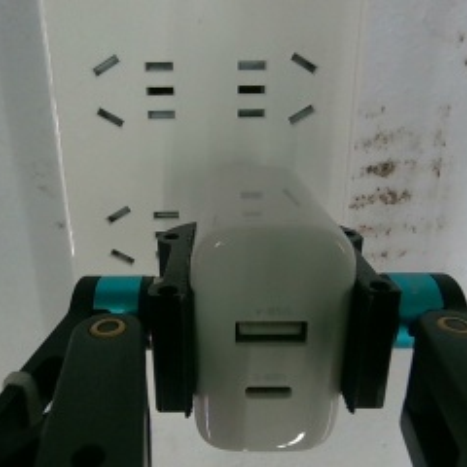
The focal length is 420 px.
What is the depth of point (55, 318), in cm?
17.0
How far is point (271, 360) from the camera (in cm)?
8.3
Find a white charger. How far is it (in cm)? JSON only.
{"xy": [273, 255], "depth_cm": 7.6}
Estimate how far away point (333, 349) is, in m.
0.083
